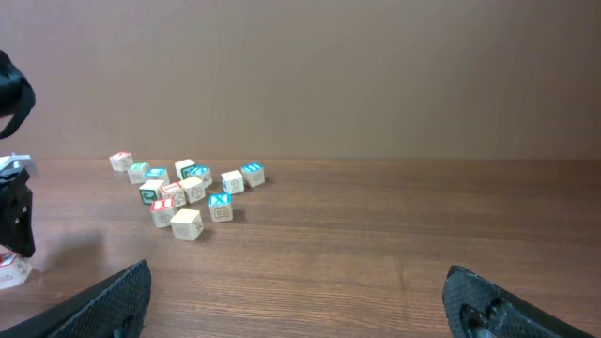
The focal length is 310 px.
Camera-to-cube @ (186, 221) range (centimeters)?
40.1 centimetres.

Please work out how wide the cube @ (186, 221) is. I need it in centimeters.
3.8 centimetres.

